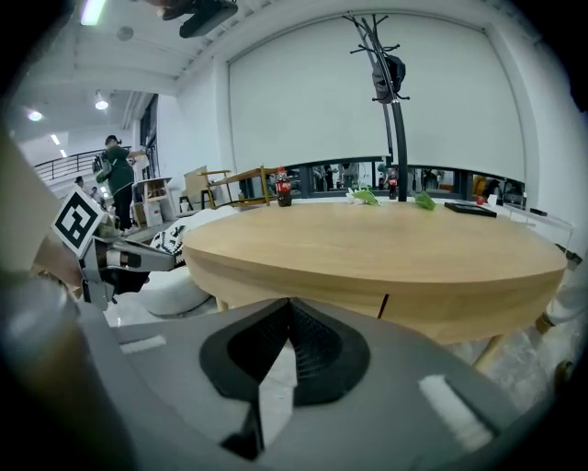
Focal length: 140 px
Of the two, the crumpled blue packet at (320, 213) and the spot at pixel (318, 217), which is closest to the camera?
Not found.
Out of the spot at pixel (340, 268) and the spot at pixel (236, 193), which is closer in?
The spot at pixel (340, 268).
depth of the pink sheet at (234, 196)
Pink sheet not visible.
the spot at pixel (299, 128) or the spot at pixel (194, 160) nearer to camera
The spot at pixel (299, 128).
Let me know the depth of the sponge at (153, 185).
Can't see any sponge.
I want to know how far the table at (367, 244) is from the camera.
About 16.2 centimeters.
